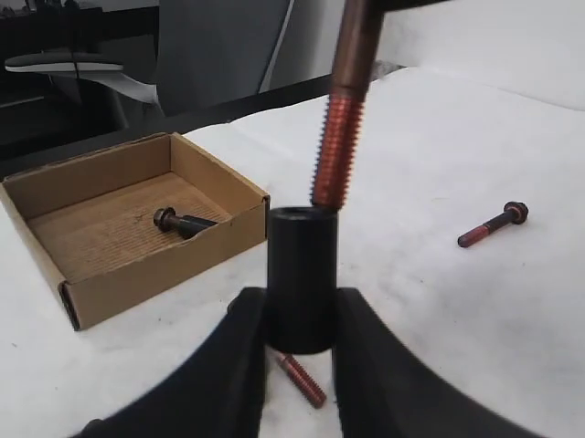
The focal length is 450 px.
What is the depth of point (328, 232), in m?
0.110
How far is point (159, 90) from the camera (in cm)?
113.8
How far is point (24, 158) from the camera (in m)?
0.478
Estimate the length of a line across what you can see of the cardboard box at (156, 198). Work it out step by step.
Real size ≈ 15.6 cm
Opposite edges: (35, 259), (226, 164)
Apparent size = √((226 − 35)² + (259 − 164)²) = 213 px
